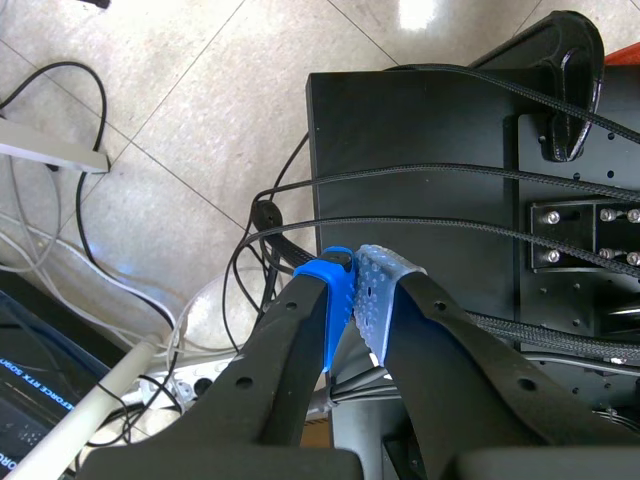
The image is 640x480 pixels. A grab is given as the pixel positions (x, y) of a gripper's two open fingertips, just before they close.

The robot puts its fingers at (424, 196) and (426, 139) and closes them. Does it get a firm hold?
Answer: Yes

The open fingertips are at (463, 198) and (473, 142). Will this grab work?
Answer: Yes

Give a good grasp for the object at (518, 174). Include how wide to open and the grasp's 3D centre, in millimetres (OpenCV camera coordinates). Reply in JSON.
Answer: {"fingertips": [[440, 192], [444, 145]], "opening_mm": 27, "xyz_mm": [70, -46, 230]}

